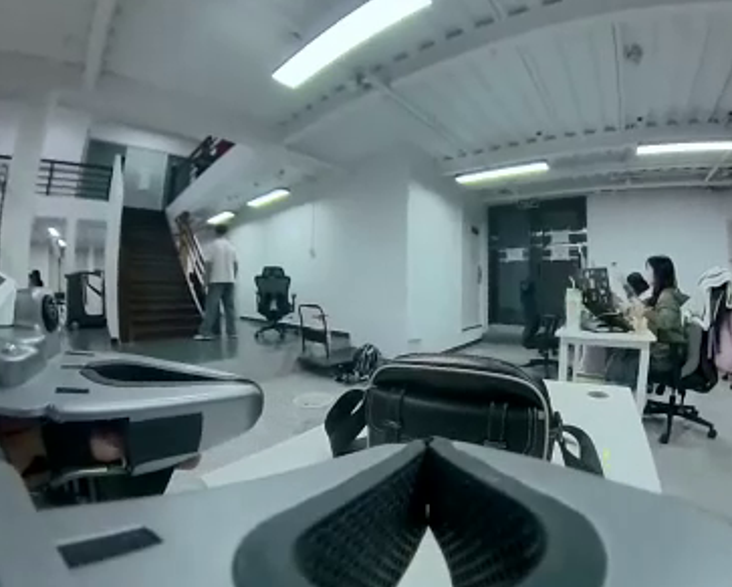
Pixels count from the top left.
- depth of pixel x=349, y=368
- 10.8 feet.
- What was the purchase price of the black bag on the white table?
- Can't tell from the photo.
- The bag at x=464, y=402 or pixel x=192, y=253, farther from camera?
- Pixel x=192, y=253.
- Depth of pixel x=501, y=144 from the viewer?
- 11.0 feet.
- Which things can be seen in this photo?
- In view are a black bag, white tables, office chairs, a staircase, a flat cart, ceiling lights, people and grey gripper parts.
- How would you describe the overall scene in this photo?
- It shows a bright, white-walled indoor workspace with strip lights on the ceiling and a dark staircase towards the left. A black bag rests on a white table in front of the grey gripper. Farther back, one person stands near the stairs and another sits at a desk on the right.
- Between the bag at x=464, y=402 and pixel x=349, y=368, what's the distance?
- 10.0 feet.
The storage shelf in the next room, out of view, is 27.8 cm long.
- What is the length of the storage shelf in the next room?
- The storage shelf is 27.8 cm long.
